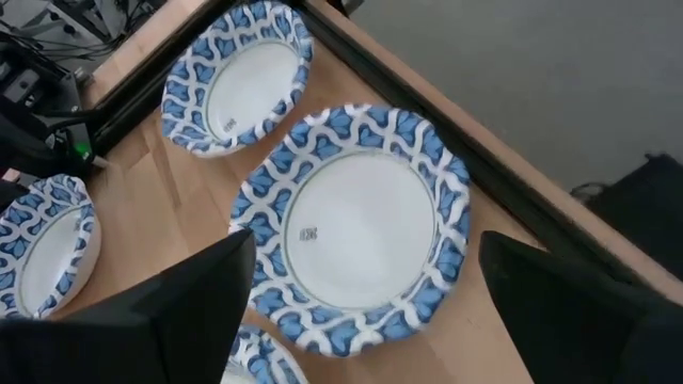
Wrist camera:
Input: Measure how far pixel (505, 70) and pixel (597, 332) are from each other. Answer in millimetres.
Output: 1246 millimetres
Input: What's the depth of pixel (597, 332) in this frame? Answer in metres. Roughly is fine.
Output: 0.07 metres
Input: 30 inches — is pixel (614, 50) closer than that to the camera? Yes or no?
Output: no
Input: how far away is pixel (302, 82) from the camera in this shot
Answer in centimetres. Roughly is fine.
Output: 31 centimetres
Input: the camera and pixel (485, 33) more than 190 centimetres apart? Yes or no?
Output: no
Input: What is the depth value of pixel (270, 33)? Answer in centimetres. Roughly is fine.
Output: 38 centimetres
